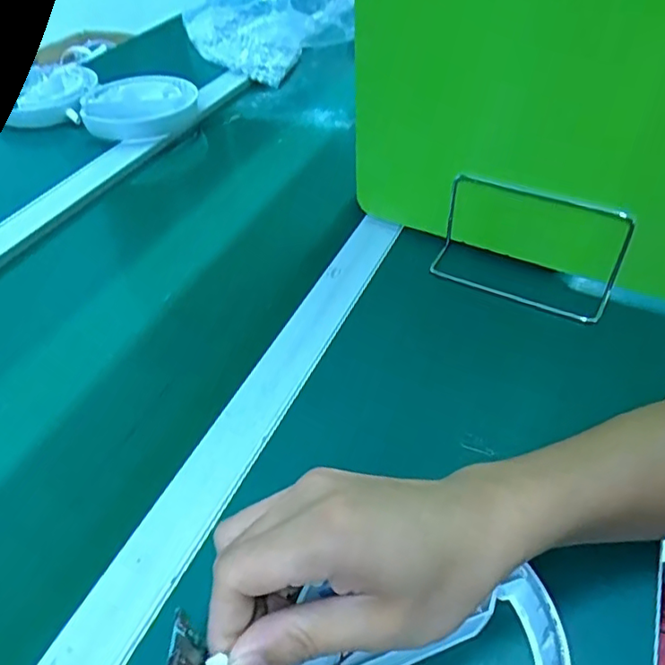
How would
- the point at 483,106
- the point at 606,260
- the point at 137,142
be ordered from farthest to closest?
the point at 137,142
the point at 606,260
the point at 483,106

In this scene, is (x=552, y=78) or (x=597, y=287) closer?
(x=552, y=78)

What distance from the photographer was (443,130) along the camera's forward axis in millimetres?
492

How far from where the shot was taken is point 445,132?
1.612ft

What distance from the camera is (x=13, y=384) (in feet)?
3.699

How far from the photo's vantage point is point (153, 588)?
33.0cm

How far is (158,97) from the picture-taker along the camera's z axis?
0.778 meters

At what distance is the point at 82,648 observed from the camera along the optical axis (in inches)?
12.13

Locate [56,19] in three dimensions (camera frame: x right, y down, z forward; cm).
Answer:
(-111.7, -126.9, 235.9)

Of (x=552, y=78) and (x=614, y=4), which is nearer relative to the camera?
(x=614, y=4)

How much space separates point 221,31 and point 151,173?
30.7 centimetres

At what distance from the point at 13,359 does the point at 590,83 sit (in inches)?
43.64

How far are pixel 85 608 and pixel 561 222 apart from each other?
0.438m

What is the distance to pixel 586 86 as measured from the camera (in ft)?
1.100

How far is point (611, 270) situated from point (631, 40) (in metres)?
0.250

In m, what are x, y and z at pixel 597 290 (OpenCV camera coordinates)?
(0.230, -0.036, 0.506)

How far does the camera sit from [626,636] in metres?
0.306

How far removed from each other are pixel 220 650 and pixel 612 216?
40.9 cm

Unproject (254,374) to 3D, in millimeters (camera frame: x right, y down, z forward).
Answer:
(-59, 32, 443)

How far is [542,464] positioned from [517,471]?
18 millimetres

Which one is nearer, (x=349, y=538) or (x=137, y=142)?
(x=349, y=538)

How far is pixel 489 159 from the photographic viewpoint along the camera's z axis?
50.0 cm

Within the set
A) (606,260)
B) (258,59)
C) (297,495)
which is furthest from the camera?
(258,59)
